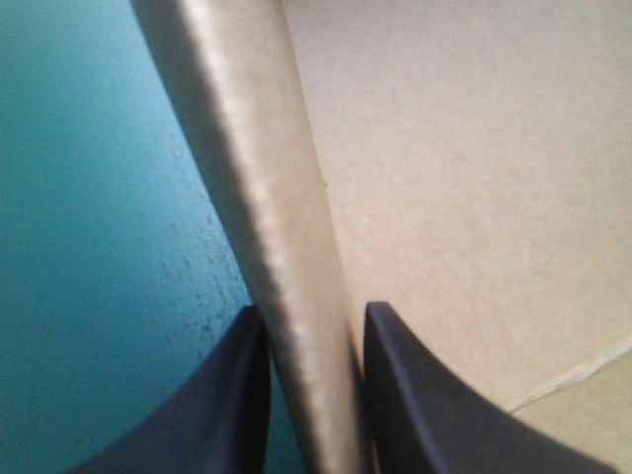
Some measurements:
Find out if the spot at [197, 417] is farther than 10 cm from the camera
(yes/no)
No
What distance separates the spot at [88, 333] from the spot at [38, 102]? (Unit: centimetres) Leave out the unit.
19.2
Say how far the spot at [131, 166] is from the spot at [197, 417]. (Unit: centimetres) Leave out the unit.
34.9
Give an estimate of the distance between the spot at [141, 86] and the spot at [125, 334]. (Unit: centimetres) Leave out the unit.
20.1
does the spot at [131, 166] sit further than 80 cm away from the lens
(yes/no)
No
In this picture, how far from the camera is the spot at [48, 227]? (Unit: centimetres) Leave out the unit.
37.5
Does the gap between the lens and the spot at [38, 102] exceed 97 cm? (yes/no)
No
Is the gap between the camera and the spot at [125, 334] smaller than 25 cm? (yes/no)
No
